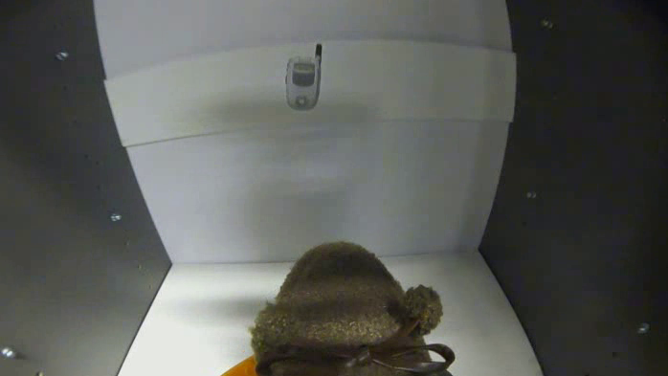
Operator: Find the depth of pixel (481,35). I need it in millimeters.
Robot: 203 mm
Operator: Is it the case that pixel (65,63) is closer to the camera than pixel (519,132)? Reply YES or NO.
Robot: YES
Operator: Guess how far pixel (196,232) is from the lens. I need it in millimeters.
Robot: 276 mm
Operator: Estimate the distance that separates pixel (520,294) and pixel (239,28). I need it in millimeters.
Robot: 327 mm
Operator: Tell me how far into the scene pixel (239,28) sits, measured from the camera. I need it in millimeters.
Robot: 194 mm
Operator: What depth does the camera see pixel (520,294) at, in millimeters?
Robot: 222 mm
